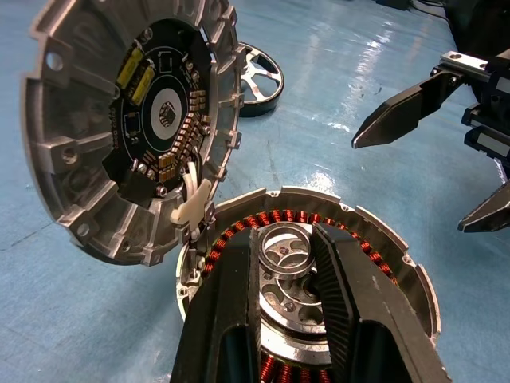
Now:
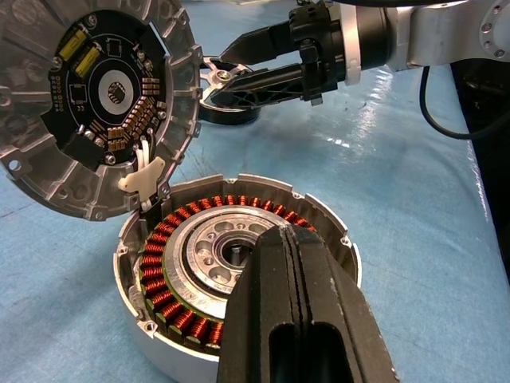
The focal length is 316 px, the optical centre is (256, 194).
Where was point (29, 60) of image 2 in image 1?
[92, 98]
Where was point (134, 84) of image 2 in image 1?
[182, 101]
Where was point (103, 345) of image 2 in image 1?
out of view
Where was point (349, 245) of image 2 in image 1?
[413, 264]
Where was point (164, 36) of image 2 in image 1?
[213, 41]
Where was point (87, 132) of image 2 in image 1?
[140, 166]
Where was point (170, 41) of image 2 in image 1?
[218, 46]
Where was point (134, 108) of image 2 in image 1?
[182, 128]
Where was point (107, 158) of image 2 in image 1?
[159, 190]
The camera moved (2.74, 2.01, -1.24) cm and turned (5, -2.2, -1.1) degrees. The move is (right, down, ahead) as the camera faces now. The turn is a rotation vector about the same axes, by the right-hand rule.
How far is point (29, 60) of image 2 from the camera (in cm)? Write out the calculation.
Match in image 1: (92, 98)
Lens distortion: too large to triangulate
Depth by eye ≈ 8.1 cm
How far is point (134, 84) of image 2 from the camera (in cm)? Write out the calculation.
Match in image 1: (182, 101)
Lens distortion: small
Corrected for the turn = (182, 101) rotated by (-5, 2.2, 1.1) degrees = (198, 130)
Parallax in x = 198 - 134 = 64 px
Pixels from centre = 198 - 256 = -58 px
Depth = (focal length * move right - pixels from centre * move ahead) / parallax = (316 * 2.74 - (-58) * (-1.24)) / 64 = (865.84 - 71.92) / 64 = 793.92 / 64 = 12.4 cm
